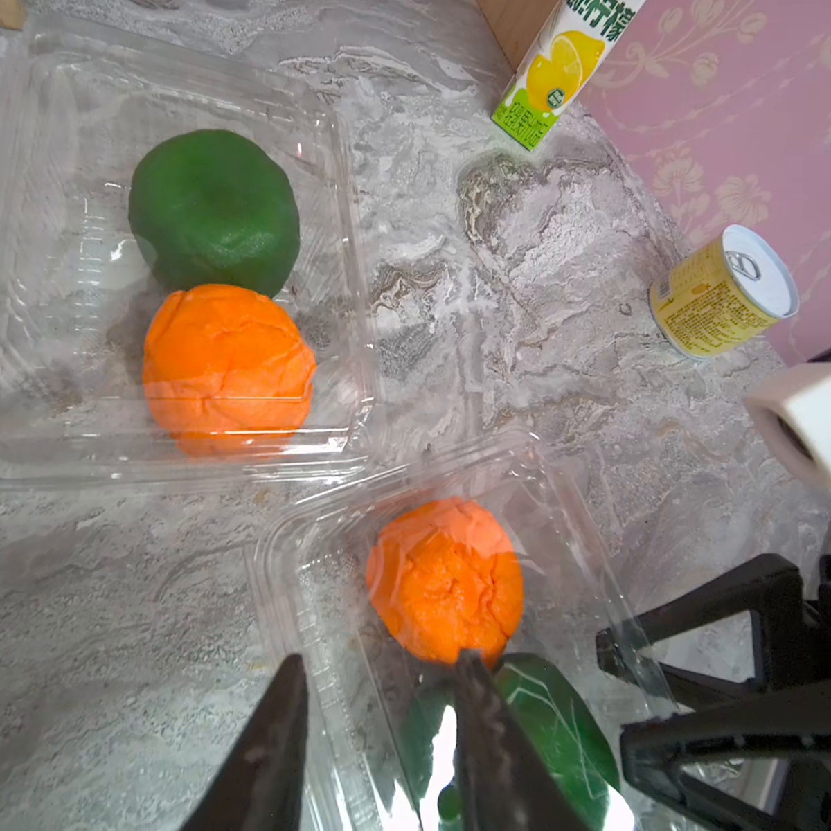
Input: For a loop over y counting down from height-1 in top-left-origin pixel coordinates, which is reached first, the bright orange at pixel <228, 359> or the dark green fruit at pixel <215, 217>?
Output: The bright orange.
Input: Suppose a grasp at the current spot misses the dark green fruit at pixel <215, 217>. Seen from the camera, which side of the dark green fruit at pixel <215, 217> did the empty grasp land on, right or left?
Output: Right.
